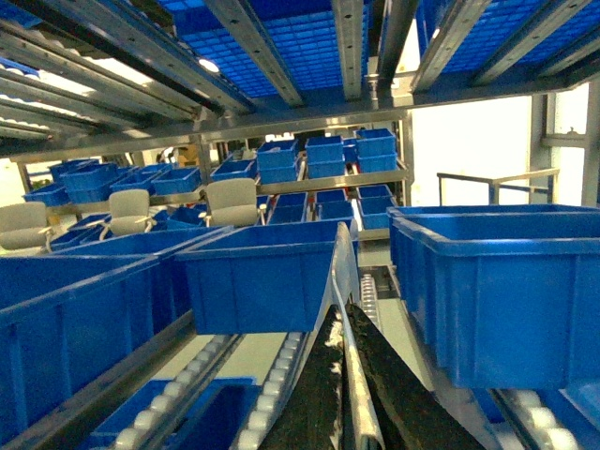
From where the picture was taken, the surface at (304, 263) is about 685 mm away.
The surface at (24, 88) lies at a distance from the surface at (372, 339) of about 865 mm.
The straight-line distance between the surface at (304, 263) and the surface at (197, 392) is 272 mm.
